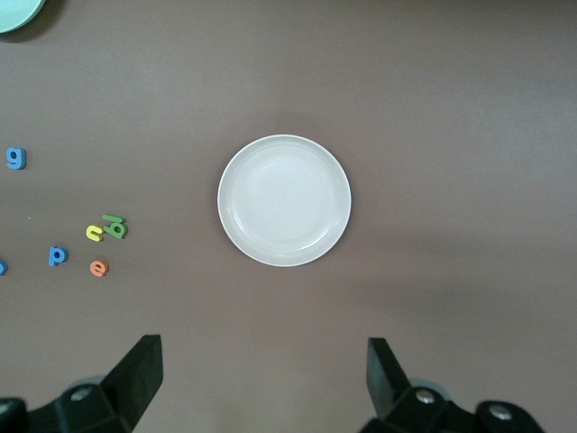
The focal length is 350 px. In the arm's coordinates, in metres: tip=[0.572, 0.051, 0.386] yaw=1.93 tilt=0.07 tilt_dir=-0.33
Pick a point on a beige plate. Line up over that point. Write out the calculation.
Beige plate: pixel (284, 199)
Going straight down, the gripper lands at: (292, 214)
Gap right in the picture ~ -0.012 m
Gap up in the picture ~ 0.023 m
Picture right, in the arm's axes = (cos(yaw), sin(yaw)) = (cos(1.93), sin(1.93)) = (-0.352, 0.936)
Picture up, in the arm's axes = (-sin(yaw), cos(yaw)) = (-0.936, -0.352)
Move = gap right * picture right + gap up * picture up = -0.012 * (-0.352, 0.936) + 0.023 * (-0.936, -0.352) = (-0.017, -0.019) m
New position = tip + move = (0.572, 0.051) + (-0.017, -0.019) = (0.555, 0.032) m
Length of the move = sqrt((-0.017)**2 + (-0.019)**2) = 0.025 m
Lined up before the move (within 0.02 m)? 0.025 >= 0.02, so no
